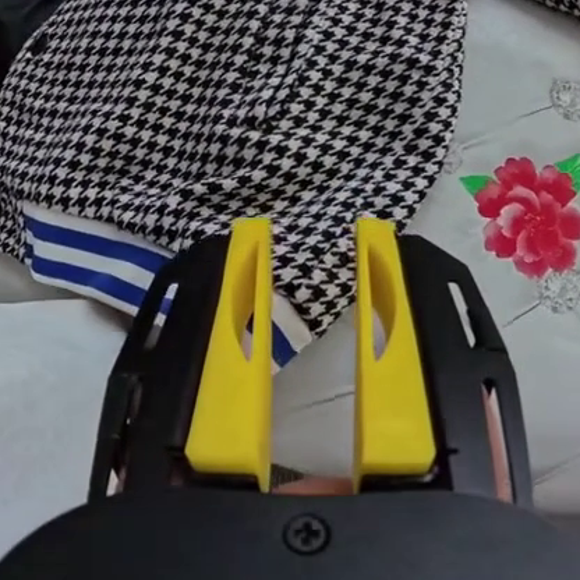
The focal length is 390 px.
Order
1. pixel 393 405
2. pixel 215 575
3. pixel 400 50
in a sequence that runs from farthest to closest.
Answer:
pixel 400 50
pixel 393 405
pixel 215 575

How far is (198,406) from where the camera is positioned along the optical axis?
0.072 meters

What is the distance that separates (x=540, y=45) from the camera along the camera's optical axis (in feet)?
0.753

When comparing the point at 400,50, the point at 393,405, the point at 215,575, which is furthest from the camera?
the point at 400,50

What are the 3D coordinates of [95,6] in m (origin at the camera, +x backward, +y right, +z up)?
(-0.220, -0.147, 0.204)

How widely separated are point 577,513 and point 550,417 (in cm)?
8.3

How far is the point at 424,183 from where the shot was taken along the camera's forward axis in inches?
8.58

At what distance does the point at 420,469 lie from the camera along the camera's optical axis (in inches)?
2.46

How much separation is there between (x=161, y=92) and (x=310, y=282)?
0.517 feet

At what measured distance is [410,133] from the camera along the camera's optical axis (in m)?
0.223

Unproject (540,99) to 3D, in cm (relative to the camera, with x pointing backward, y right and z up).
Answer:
(-23.1, 18.6, 13.3)

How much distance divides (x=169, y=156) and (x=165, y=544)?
0.757 feet

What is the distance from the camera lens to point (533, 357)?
0.226 m

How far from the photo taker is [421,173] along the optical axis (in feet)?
0.722

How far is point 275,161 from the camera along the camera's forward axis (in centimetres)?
22.3

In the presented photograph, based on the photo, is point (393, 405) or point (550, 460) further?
point (550, 460)

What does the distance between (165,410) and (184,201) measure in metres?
0.174

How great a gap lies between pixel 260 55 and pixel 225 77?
27mm

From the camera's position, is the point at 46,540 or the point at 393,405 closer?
the point at 46,540

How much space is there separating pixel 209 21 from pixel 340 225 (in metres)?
0.160

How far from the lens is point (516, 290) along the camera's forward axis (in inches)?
9.08

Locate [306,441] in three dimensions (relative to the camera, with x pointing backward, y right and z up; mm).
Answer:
(-246, 10, -98)

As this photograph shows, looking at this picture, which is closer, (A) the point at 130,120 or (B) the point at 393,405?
(B) the point at 393,405
